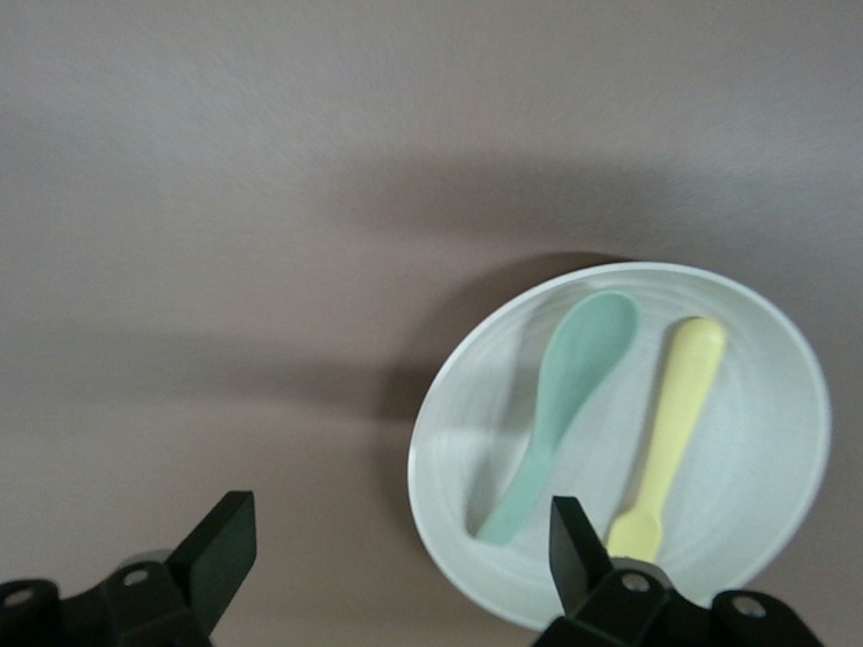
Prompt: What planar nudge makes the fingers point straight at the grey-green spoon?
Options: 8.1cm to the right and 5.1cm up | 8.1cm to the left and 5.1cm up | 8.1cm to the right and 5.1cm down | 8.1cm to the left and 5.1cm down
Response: 8.1cm to the right and 5.1cm up

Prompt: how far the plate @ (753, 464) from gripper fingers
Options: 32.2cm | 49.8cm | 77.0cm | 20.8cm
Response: 20.8cm

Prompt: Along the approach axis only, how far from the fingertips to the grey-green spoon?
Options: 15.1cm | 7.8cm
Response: 7.8cm

